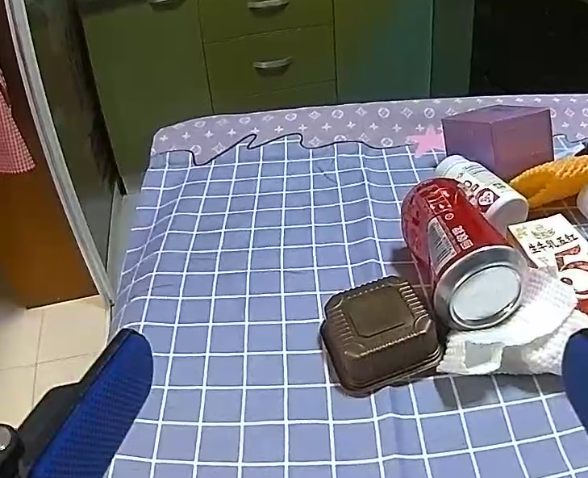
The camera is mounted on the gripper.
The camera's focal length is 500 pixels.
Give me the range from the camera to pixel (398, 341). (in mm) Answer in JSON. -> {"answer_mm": 280}
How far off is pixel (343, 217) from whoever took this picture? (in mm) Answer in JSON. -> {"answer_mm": 428}
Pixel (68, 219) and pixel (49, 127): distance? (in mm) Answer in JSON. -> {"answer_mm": 251}
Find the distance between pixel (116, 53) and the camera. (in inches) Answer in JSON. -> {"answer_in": 59.4}
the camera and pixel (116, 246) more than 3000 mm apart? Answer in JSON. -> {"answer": false}
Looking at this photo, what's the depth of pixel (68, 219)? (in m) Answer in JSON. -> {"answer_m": 1.204}
